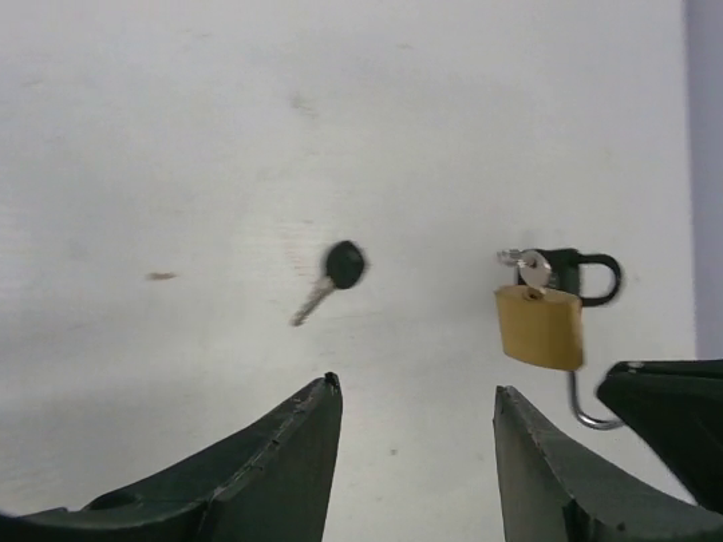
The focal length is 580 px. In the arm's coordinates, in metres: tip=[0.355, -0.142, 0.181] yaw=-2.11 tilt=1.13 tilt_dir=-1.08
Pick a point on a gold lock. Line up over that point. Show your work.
Gold lock: at (538, 313)
Spot straight below the gripper: (148, 361)
Offset right in the picture ≈ 0.087 m
Offset up in the picture ≈ 0.023 m
Picture right, in the arm's axes = (cos(yaw), sin(yaw)) = (cos(-2.11), sin(-2.11)) = (-0.513, -0.858)
Picture up, in the arm's axes = (-sin(yaw), cos(yaw)) = (0.858, -0.513)
Move = offset right × picture right + offset up × picture up = 0.087 × (-0.513, -0.858) + 0.023 × (0.858, -0.513) = (-0.025, -0.086) m
Target = tip + move = (0.355, -0.142) + (-0.025, -0.086) = (0.330, -0.228) m
Length of the move = √((-0.025)² + (-0.086)²) = 0.090 m
Lined up before moving (within 0.02 m)? 0.090 ≥ 0.02, so no
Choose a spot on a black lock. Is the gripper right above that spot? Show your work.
Black lock: at (569, 260)
Spot straight below the gripper: (148, 361)
Offset right in the picture ≈ 0.302 m
Offset up in the picture ≈ 0.071 m
Picture right, in the arm's axes = (cos(yaw), sin(yaw)) = (cos(-2.11), sin(-2.11)) = (-0.513, -0.858)
Picture up, in the arm's axes = (-sin(yaw), cos(yaw)) = (0.858, -0.513)
Move = offset right × picture right + offset up × picture up = 0.302 × (-0.513, -0.858) + 0.071 × (0.858, -0.513) = (-0.094, -0.296) m
Target = tip + move = (0.355, -0.142) + (-0.094, -0.296) = (0.261, -0.438) m
Length of the move = √((-0.094)² + (-0.296)²) = 0.311 m
Lined up (within 0.02 m)? 0.311 ≥ 0.02, so no
